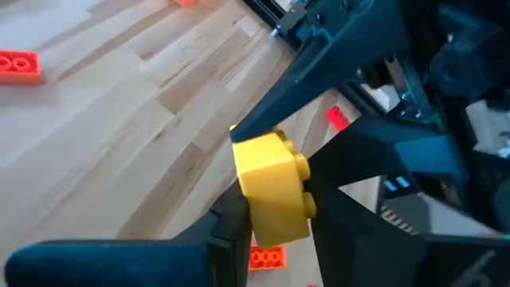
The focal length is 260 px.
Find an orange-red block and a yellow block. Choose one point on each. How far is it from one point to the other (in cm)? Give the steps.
Orange-red block: pixel (20, 64), depth ≈ 30.4 cm
Yellow block: pixel (273, 168), depth ≈ 8.5 cm
Gap across the image ≈ 30.5 cm
Depth gap = 30.4 - 8.5 = 21.9 cm
Total distance = √(gap across the image² + depth gap²) = √(30.5² + 21.9²) = 37.5 cm
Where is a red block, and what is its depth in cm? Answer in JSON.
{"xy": [335, 115], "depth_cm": 60.6}
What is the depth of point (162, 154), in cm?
36.8
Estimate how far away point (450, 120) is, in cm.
11.4
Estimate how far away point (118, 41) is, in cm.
40.0
